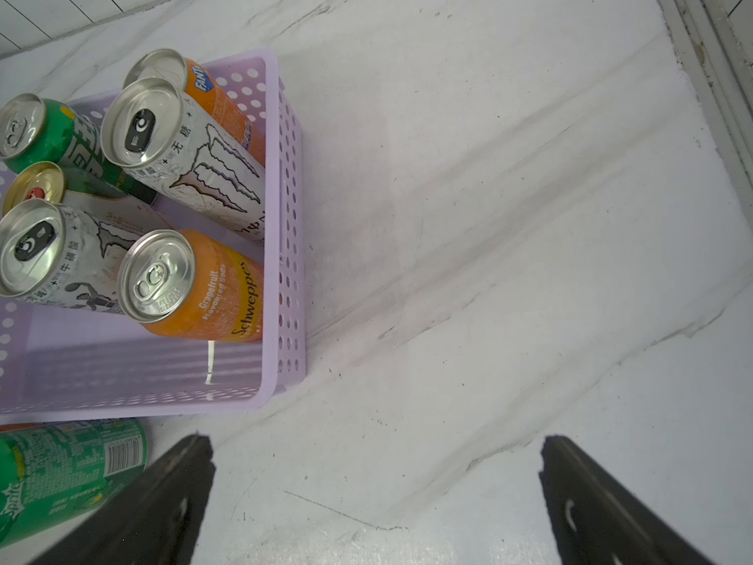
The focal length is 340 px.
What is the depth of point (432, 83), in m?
0.330
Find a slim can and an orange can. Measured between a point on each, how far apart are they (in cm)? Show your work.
Slim can: at (23, 478), depth ≈ 21.2 cm
Orange can: at (190, 287), depth ≈ 20.0 cm
Gap in the image plane ≈ 15.7 cm
Depth gap = 21.2 - 20.0 = 1.2 cm
Total distance = √(gap in the image plane² + depth gap²) = √(15.7² + 1.2²) = 15.7 cm
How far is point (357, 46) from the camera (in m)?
0.361
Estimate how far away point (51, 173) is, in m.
0.249
